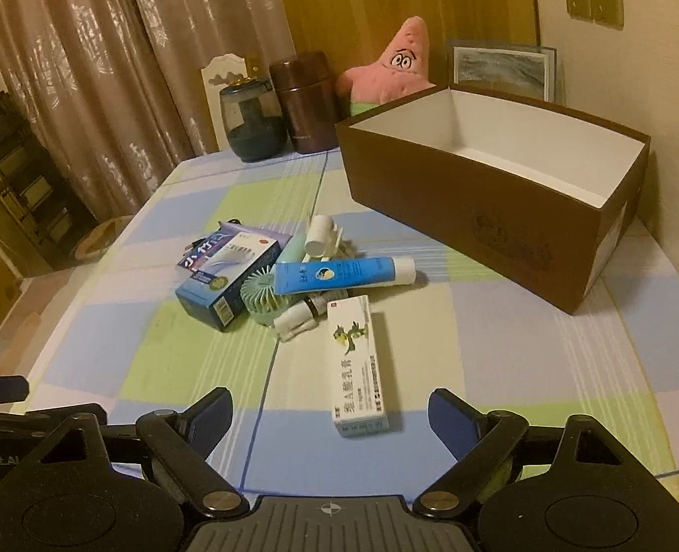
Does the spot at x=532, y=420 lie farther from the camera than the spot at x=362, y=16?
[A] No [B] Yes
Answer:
A
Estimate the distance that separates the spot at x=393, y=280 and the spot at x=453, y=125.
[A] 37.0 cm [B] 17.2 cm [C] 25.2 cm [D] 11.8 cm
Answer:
A
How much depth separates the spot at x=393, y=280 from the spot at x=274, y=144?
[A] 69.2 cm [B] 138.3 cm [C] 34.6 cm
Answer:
C
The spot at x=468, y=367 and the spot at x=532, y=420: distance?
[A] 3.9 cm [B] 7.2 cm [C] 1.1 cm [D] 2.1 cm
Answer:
B
